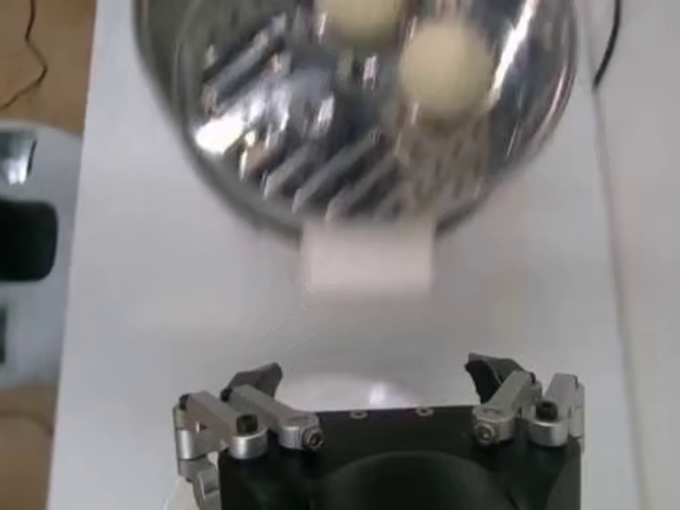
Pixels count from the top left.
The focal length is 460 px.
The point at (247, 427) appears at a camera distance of 14.7 centimetres.
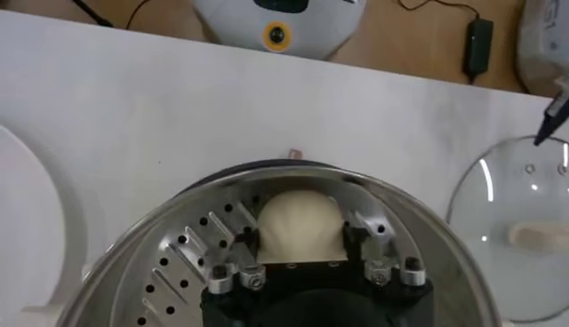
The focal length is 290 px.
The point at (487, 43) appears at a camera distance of 118.1 centimetres.
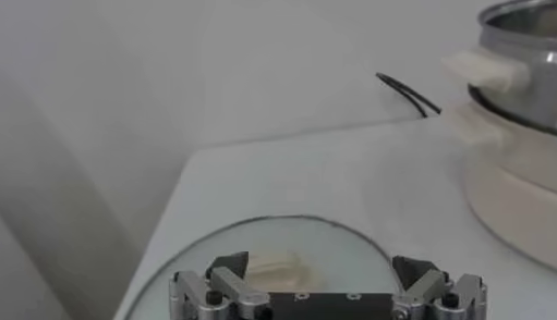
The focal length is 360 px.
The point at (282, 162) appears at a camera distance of 60.7 centimetres.
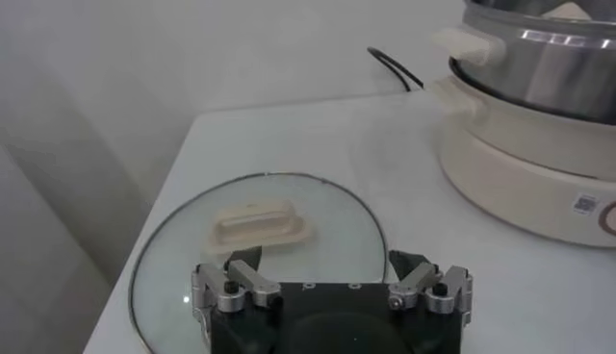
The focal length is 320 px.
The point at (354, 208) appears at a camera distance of 40.7 centimetres.
